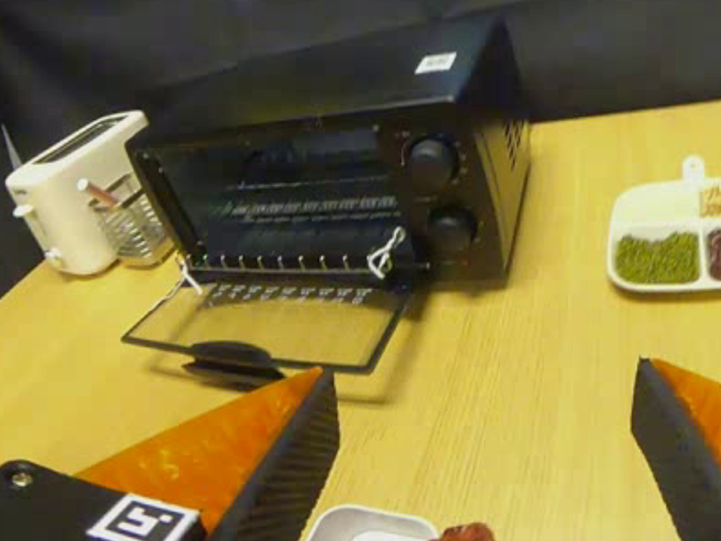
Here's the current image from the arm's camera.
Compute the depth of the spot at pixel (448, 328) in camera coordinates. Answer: The spot at pixel (448, 328) lies at roughly 46.1 cm from the camera.
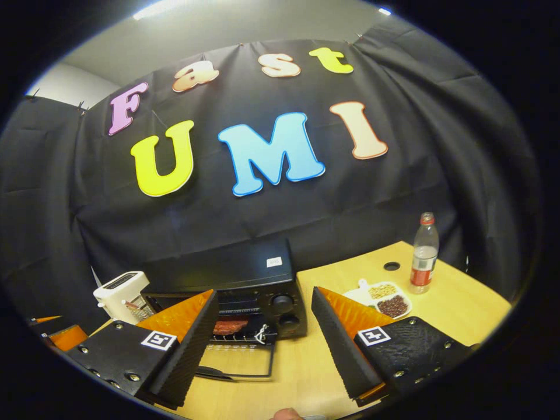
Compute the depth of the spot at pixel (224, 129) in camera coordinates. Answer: The spot at pixel (224, 129) lies at roughly 61.5 cm from the camera.
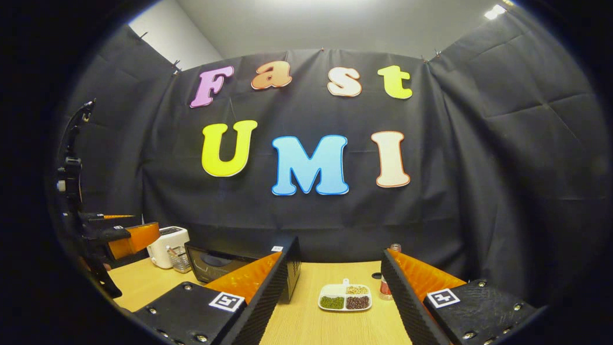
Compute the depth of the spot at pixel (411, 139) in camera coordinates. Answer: The spot at pixel (411, 139) lies at roughly 75.6 cm from the camera.
